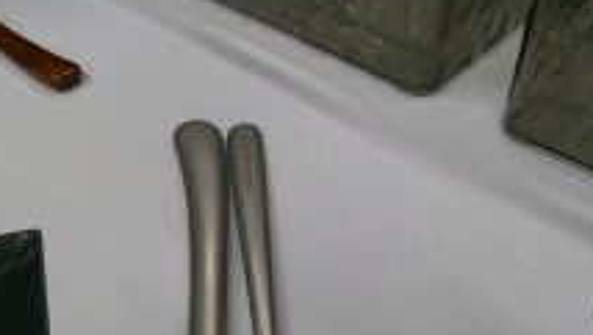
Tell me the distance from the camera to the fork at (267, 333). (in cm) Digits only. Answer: 16.5
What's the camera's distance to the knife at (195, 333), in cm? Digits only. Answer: 16.6
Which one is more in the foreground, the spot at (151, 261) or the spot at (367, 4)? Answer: spot at (151, 261)
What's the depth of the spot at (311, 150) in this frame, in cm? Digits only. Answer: 22.4
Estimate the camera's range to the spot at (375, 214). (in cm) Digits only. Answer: 20.0
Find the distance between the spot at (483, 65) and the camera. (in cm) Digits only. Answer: 25.9
